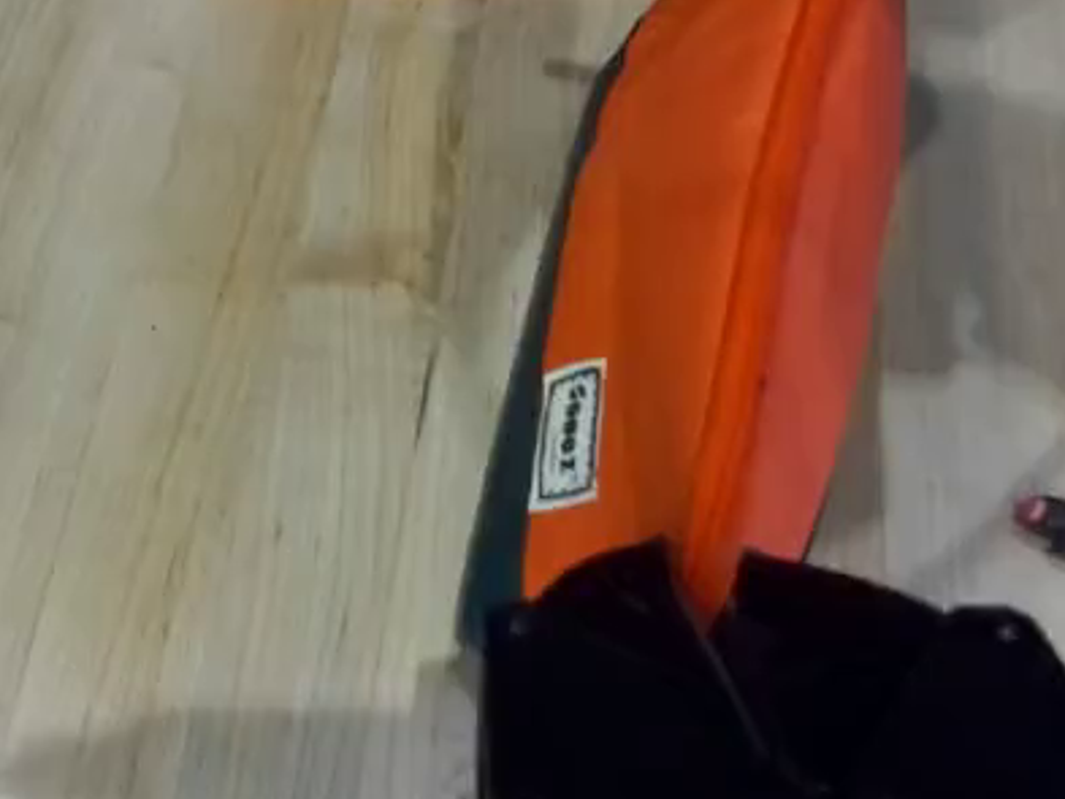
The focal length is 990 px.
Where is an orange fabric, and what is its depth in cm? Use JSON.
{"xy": [733, 188], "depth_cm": 19.7}
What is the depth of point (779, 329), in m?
0.190
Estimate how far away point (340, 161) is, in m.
0.316
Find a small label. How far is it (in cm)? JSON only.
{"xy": [565, 467], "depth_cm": 21.2}
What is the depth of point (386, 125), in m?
0.322
